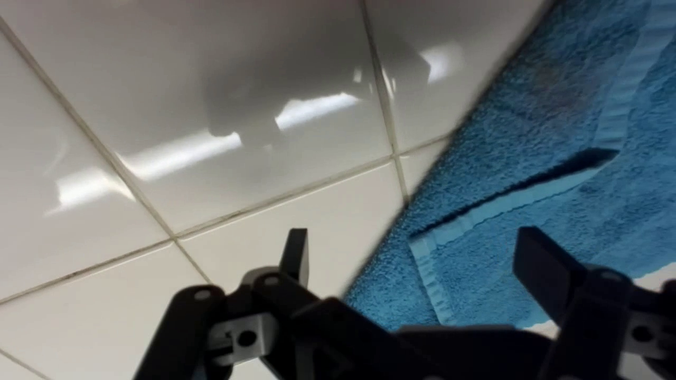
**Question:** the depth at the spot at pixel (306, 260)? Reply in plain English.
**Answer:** In camera coordinates, the spot at pixel (306, 260) has a depth of 14.4 cm.

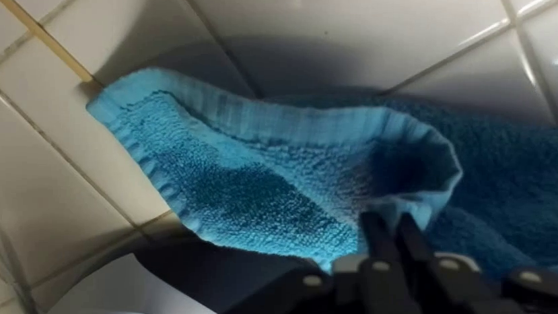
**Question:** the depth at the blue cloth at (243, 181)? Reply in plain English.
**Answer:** In camera coordinates, the blue cloth at (243, 181) has a depth of 22.1 cm.

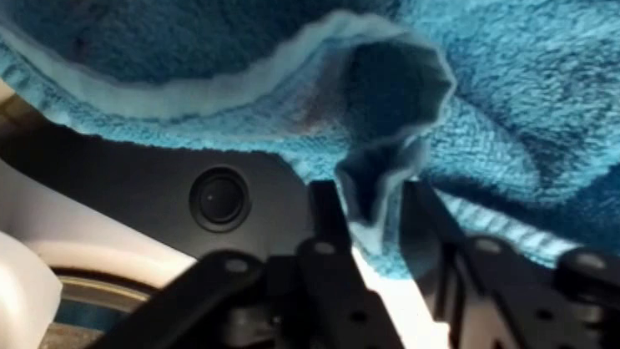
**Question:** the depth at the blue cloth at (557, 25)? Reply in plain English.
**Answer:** In camera coordinates, the blue cloth at (557, 25) has a depth of 18.8 cm.

